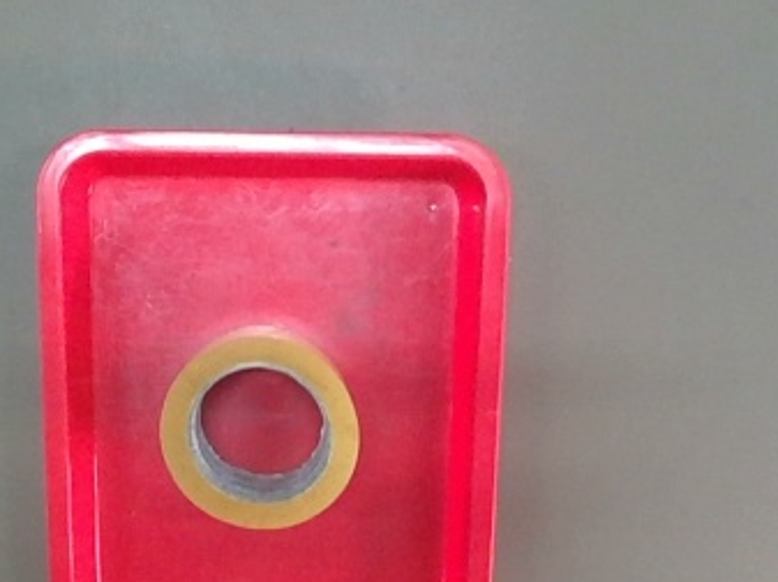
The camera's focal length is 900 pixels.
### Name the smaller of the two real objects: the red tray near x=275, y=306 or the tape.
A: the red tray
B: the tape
B

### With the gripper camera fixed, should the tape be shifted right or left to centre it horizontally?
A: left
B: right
B

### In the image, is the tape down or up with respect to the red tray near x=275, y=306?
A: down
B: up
A

